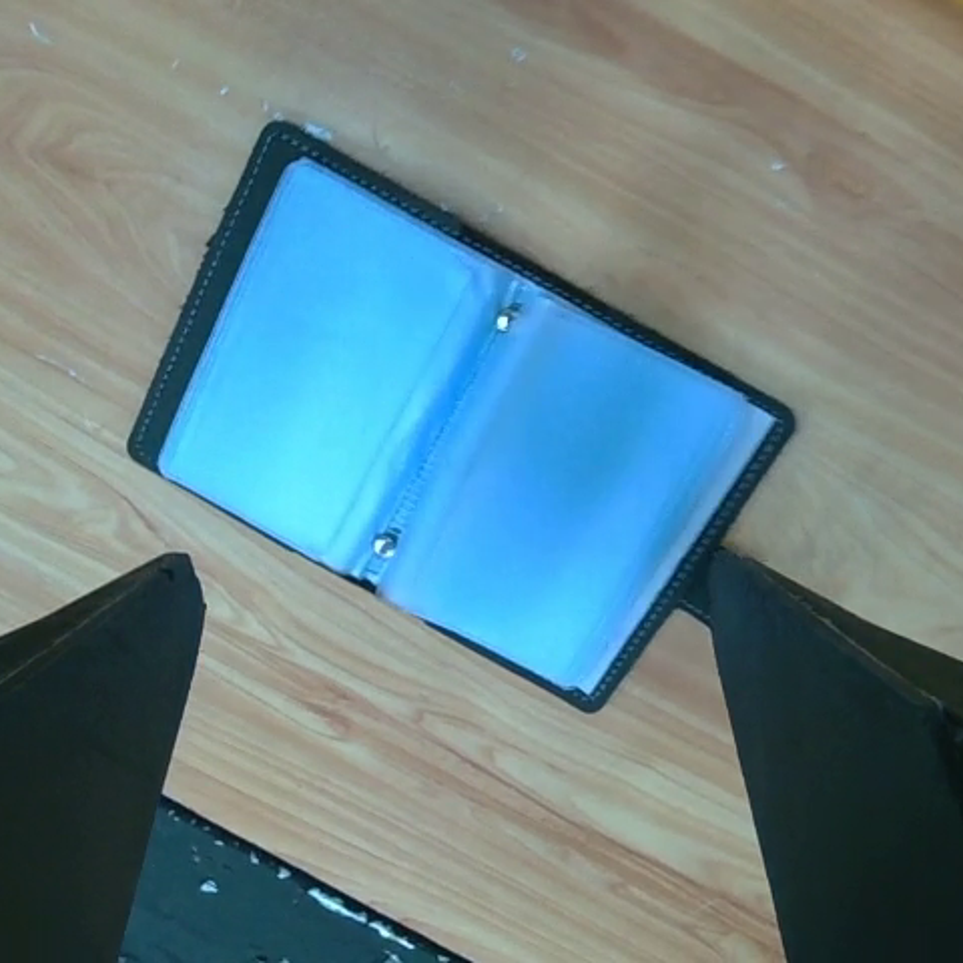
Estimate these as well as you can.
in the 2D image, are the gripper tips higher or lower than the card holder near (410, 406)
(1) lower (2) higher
(1) lower
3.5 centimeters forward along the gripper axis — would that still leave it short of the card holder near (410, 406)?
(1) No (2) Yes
(2) Yes
